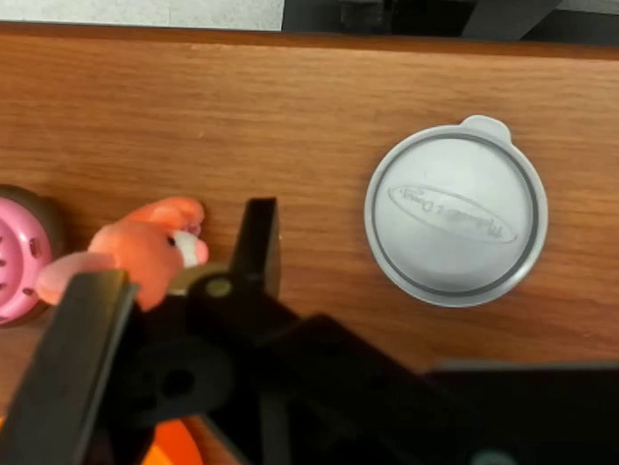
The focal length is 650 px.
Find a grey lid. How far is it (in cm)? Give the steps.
Location: (454, 195)
Edge pixels: (430, 128), (482, 303)
Apparent size = sqrt((482 - 430)^2 + (303 - 128)^2) = 183 px
Actual size ≈ 6.8 cm
Distance from the camera = focal length * actual size / apparent size = 650 * 6.8 / 183 = 24.2 cm
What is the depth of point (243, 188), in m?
0.261
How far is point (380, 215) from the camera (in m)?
0.253
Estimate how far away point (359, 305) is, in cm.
25.7
